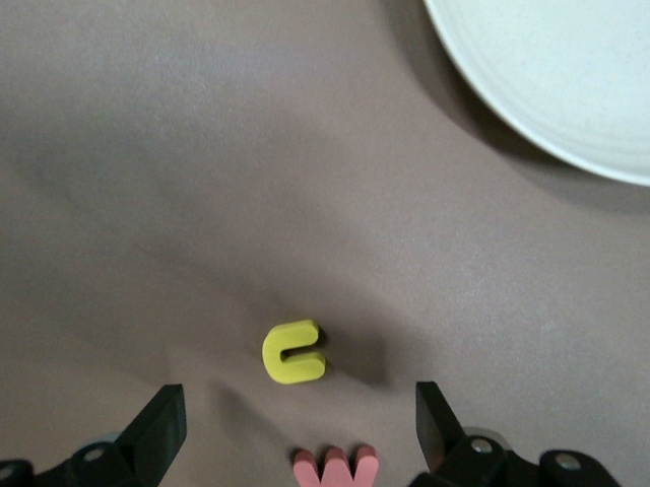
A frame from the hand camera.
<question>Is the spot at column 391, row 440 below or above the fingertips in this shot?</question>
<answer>Below</answer>
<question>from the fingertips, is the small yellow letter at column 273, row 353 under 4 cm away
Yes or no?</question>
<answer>Yes</answer>
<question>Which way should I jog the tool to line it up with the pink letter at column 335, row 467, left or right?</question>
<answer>right</answer>
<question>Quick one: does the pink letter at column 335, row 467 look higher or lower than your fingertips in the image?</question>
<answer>Lower</answer>
